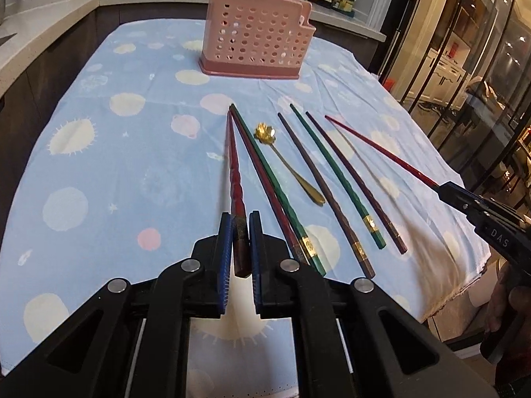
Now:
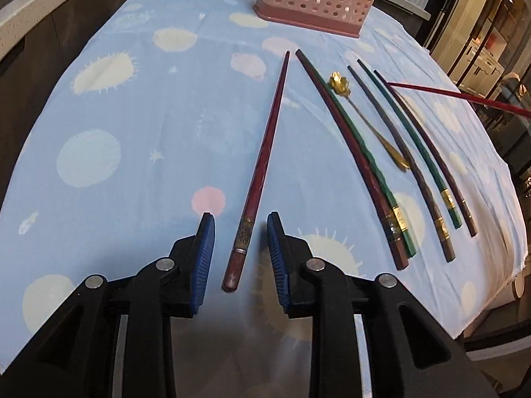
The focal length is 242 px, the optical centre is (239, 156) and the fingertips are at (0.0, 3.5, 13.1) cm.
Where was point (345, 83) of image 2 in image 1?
[270, 132]
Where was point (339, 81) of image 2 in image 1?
[263, 131]
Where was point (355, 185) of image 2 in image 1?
[267, 222]
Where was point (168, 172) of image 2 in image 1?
[121, 219]
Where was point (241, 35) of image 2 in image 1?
[183, 95]
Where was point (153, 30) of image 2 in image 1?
[109, 95]
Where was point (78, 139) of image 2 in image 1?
[57, 194]
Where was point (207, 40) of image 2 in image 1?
[153, 104]
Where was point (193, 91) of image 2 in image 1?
[139, 152]
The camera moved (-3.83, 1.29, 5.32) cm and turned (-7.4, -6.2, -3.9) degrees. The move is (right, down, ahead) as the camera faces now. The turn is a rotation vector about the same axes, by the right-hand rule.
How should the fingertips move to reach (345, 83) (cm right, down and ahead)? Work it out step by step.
Same point in image 1: (270, 132)
Lens distortion: too large to triangulate
Depth ≈ 22.3 cm
Right of the camera ≈ 10.7 cm
Down from the camera ≈ -7.4 cm
Offset = (right, down, depth) − fingertips = (10.7, -7.4, 22.3) − (0.0, 3.5, 13.1) = (10.7, -10.9, 9.2) cm
Would closing now pinch that exact spot? no
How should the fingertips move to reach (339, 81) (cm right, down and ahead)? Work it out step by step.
Same point in image 1: (263, 131)
Lens distortion: too large to triangulate
Depth ≈ 22.0 cm
Right of the camera ≈ 10.0 cm
Down from the camera ≈ -7.5 cm
Offset = (right, down, depth) − fingertips = (10.0, -7.5, 22.0) − (0.0, 3.5, 13.1) = (10.0, -11.0, 8.9) cm
Would closing now pinch that exact spot? no
